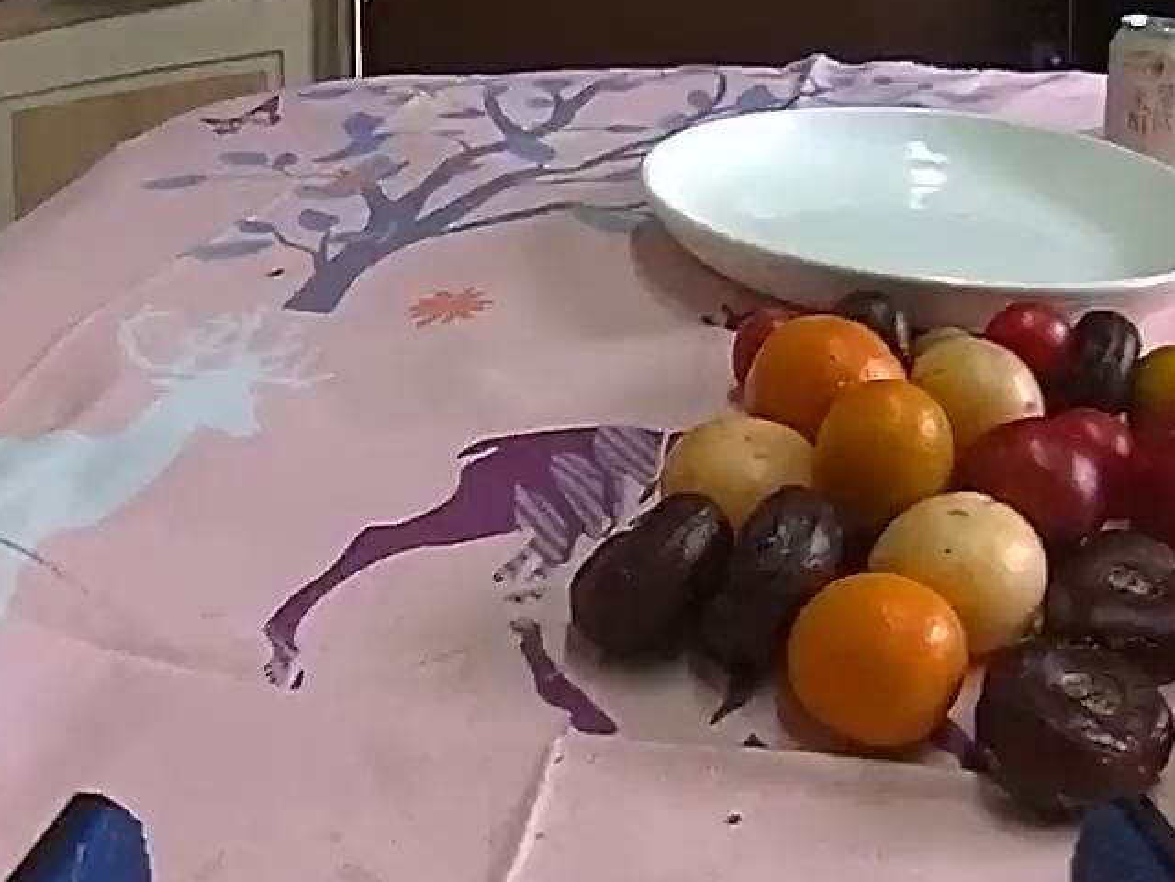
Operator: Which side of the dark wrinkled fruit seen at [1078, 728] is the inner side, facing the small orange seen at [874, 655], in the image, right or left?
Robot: Left.
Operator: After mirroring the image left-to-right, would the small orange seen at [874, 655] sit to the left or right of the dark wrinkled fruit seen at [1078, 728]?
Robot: Right.
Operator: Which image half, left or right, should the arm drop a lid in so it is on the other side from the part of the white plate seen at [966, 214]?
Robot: Left.
